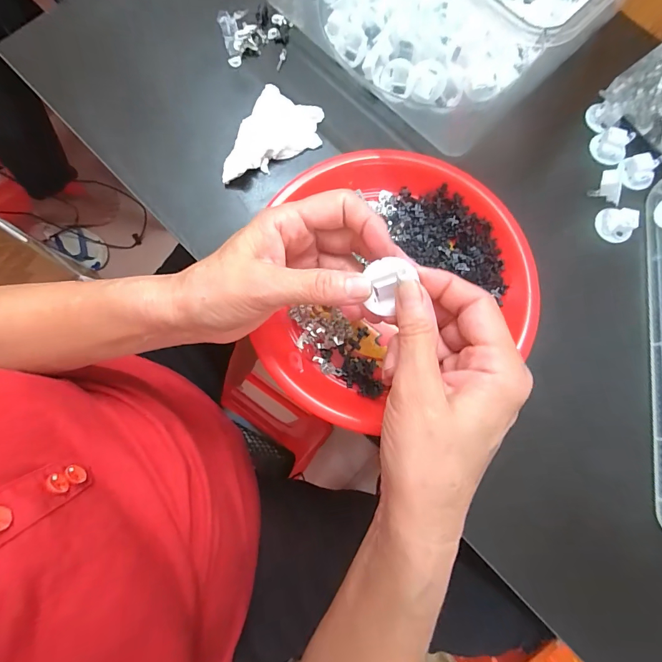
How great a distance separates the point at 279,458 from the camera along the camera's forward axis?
1.728 feet

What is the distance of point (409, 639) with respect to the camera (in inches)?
7.29

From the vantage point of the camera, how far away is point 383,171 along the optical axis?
1.057 ft

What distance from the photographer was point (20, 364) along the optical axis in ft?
0.838

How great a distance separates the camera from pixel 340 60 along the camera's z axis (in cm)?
35.3

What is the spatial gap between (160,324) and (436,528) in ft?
0.611

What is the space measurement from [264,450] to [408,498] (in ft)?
1.303

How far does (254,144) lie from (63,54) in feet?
0.763

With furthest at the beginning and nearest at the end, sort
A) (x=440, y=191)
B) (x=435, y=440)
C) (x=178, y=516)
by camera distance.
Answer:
(x=440, y=191)
(x=178, y=516)
(x=435, y=440)

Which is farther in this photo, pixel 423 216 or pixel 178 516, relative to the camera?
pixel 423 216

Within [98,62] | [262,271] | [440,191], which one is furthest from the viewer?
[98,62]

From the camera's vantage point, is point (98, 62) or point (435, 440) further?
point (98, 62)

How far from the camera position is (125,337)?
0.779 feet

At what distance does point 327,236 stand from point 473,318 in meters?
0.099

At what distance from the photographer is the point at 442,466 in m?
0.162

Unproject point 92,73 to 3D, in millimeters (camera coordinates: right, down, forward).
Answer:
(-241, -261, 365)

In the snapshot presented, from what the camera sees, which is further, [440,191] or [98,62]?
[98,62]

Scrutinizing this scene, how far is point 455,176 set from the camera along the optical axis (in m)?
0.313

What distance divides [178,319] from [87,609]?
0.155m

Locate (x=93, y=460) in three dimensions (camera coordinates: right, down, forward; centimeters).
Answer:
(-15.9, 8.7, 24.4)

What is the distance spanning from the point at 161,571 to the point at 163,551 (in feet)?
0.040

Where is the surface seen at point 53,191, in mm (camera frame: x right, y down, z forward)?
(-686, -347, 896)

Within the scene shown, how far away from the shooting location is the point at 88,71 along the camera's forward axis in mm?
365
